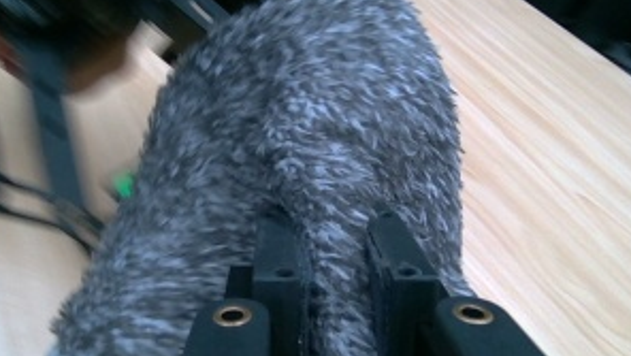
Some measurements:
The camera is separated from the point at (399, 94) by 4 inches.
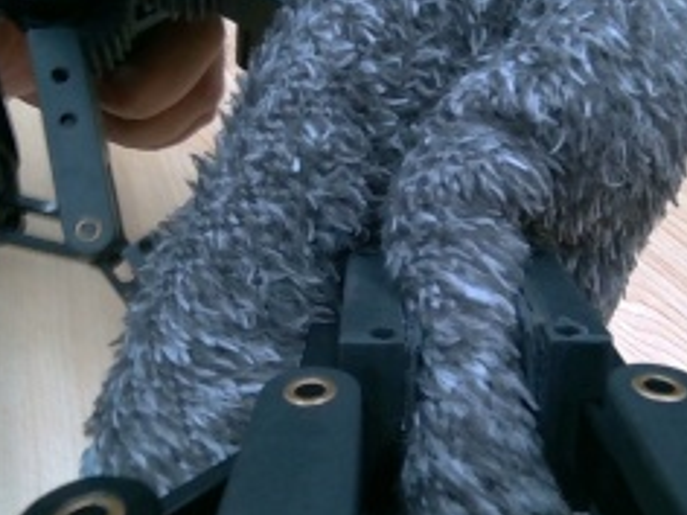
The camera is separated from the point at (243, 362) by 3 inches.
